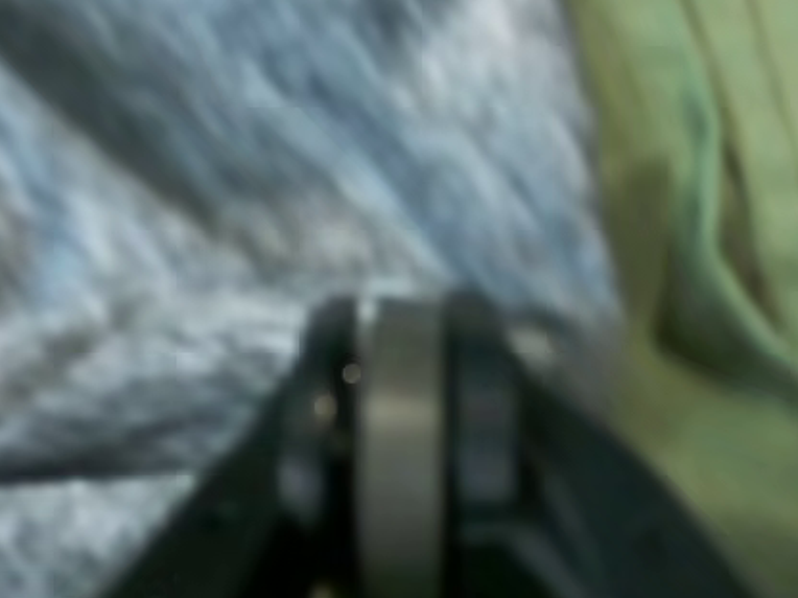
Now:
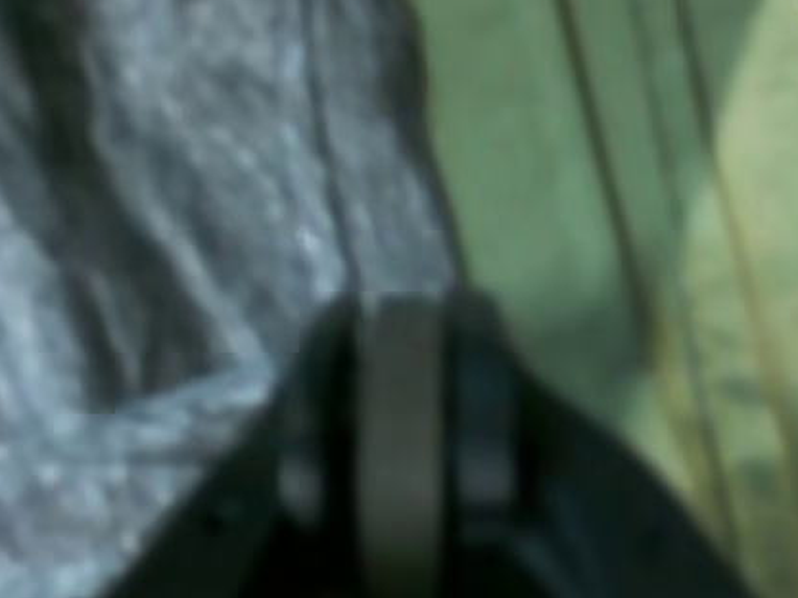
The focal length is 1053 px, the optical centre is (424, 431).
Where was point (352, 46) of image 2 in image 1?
out of view
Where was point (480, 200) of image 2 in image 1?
out of view
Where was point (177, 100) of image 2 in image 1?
out of view
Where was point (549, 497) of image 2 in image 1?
on the gripper
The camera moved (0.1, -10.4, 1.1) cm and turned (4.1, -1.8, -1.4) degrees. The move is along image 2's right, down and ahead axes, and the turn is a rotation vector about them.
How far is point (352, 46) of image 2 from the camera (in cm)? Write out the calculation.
Same point in image 1: out of view, so can't triangulate
Estimated depth ≈ 18.5 cm
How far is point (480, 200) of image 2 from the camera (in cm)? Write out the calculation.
Same point in image 1: out of view, so can't triangulate
Estimated depth ≈ 17.9 cm
